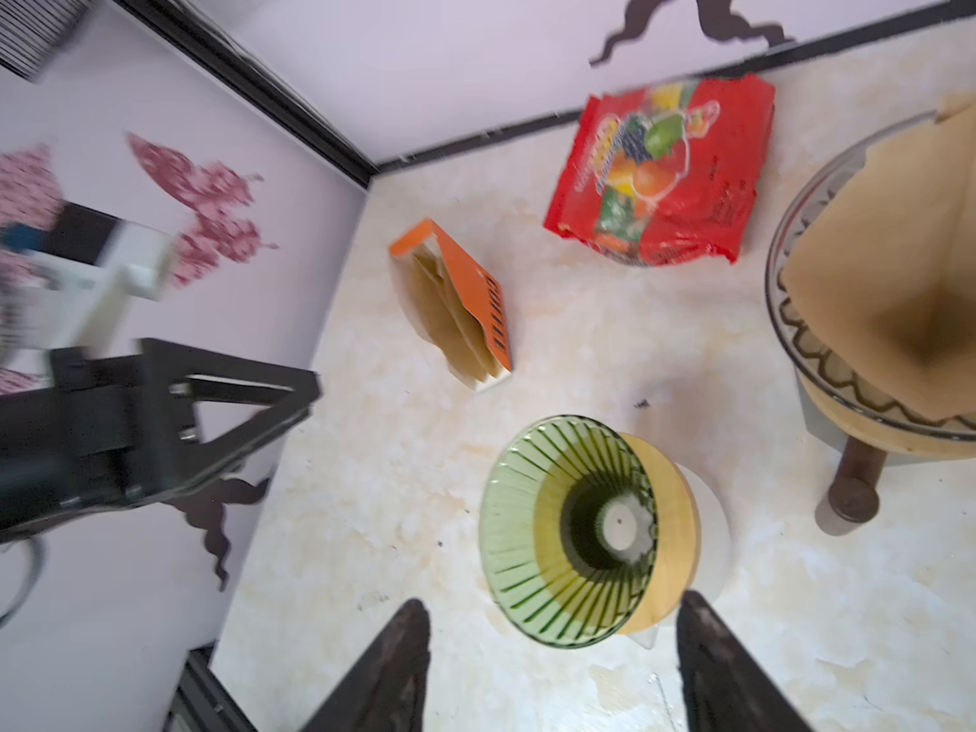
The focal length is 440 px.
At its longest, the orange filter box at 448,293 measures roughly 157 millimetres.
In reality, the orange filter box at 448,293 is 94 millimetres wide.
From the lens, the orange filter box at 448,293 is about 401 millimetres away.
